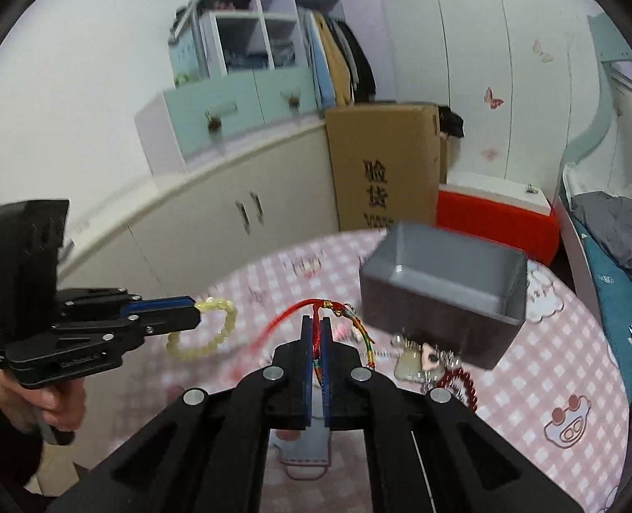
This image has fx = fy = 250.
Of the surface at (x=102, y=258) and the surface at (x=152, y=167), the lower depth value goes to the surface at (x=102, y=258).
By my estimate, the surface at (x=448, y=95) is 114.1 centimeters from the camera.
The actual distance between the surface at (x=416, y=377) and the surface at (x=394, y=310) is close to 6.2 centimeters.
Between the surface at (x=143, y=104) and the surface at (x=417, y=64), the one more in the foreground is the surface at (x=143, y=104).
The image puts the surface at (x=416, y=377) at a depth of 18.3 centimeters.
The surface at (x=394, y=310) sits 20.6 centimeters from the camera.
